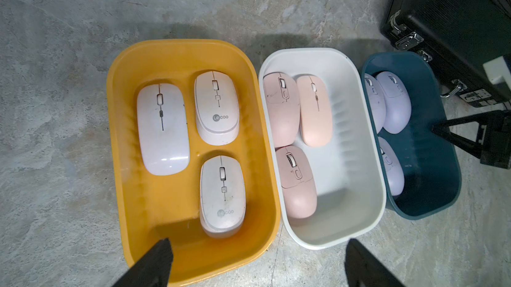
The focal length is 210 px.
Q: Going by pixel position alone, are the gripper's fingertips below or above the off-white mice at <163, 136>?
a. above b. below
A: b
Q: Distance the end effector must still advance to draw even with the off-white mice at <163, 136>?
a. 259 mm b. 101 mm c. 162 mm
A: c
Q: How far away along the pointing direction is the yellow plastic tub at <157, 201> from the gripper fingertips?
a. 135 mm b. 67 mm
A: a
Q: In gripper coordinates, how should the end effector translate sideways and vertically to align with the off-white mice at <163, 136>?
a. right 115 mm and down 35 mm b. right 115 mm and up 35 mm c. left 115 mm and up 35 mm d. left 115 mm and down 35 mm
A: d
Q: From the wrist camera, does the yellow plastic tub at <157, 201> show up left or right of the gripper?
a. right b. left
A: b
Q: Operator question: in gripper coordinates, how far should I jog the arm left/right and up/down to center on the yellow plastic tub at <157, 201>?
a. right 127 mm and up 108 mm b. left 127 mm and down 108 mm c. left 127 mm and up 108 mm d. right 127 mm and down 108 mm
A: b
